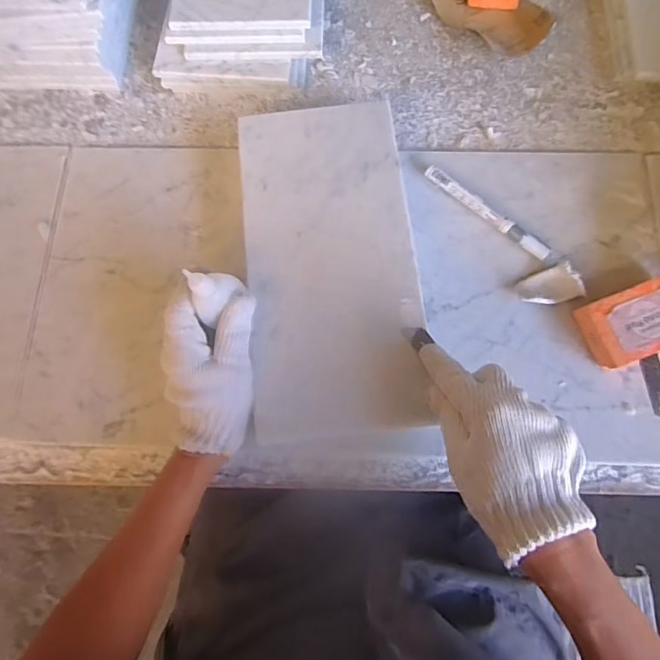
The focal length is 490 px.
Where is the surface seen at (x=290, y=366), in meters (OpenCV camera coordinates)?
(-0.033, 0.026, 0.422)

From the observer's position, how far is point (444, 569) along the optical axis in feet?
1.602

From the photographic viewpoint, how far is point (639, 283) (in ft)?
1.487

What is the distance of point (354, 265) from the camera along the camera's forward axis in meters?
0.431

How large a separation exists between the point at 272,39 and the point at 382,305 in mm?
316

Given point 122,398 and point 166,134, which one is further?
point 166,134

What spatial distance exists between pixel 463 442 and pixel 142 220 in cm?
37.3

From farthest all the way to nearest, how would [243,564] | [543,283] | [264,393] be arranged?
[243,564] > [543,283] > [264,393]

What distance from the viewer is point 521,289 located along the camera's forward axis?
463mm

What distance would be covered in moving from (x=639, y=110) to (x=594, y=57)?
83mm

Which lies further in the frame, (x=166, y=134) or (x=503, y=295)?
(x=166, y=134)

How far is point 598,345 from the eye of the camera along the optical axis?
1.464ft

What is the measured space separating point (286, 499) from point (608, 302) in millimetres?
367

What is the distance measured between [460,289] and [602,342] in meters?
0.130

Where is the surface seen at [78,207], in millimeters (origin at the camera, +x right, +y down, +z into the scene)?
(-267, -134, 506)

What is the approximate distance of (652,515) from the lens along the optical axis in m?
1.352

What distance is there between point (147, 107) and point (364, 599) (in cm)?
54.2

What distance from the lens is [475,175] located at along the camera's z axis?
0.497 metres

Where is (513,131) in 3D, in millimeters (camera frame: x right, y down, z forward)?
(203, -222, 510)

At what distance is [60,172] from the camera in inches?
20.10

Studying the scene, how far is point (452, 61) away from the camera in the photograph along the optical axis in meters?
0.527

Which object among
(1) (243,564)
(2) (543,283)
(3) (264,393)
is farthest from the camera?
(1) (243,564)

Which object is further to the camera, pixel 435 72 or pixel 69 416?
pixel 435 72
